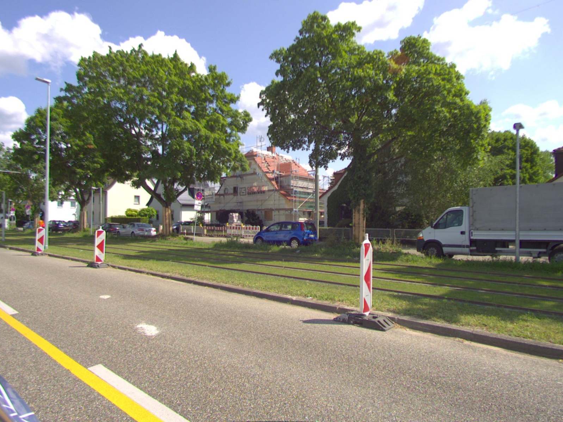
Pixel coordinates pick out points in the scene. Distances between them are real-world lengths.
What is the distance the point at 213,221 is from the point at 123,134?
21.1 m

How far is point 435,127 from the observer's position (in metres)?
14.5

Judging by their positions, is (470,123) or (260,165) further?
(260,165)

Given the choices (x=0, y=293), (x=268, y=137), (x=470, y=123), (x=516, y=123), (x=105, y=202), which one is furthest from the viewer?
(x=105, y=202)

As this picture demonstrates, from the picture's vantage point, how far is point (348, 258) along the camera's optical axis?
14.3 m

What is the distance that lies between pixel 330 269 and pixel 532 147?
1524 inches

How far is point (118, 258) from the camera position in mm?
14291

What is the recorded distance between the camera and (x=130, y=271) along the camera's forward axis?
10.4m

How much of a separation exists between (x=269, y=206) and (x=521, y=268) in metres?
29.4

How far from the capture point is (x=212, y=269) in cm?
1104

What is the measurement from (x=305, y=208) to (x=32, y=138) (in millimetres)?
29272

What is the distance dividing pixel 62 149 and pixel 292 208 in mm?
25995

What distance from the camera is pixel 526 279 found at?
9234 mm

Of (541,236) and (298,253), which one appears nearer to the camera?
(541,236)

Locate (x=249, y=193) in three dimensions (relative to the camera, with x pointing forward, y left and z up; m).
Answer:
(39.41, 3.58, 1.88)

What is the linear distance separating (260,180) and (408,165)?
18717 mm

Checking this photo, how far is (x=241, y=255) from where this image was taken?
16.3 m

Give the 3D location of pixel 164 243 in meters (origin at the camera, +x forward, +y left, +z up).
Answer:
(23.75, 7.96, -2.17)

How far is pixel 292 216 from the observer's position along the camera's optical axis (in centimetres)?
3811

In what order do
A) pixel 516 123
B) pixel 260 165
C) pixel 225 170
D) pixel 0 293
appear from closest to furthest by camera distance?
pixel 0 293
pixel 516 123
pixel 225 170
pixel 260 165

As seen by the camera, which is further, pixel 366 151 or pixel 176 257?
pixel 366 151

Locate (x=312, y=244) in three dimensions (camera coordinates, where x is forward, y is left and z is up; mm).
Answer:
(17536, -1551, -1645)

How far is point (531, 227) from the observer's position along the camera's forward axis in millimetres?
12120
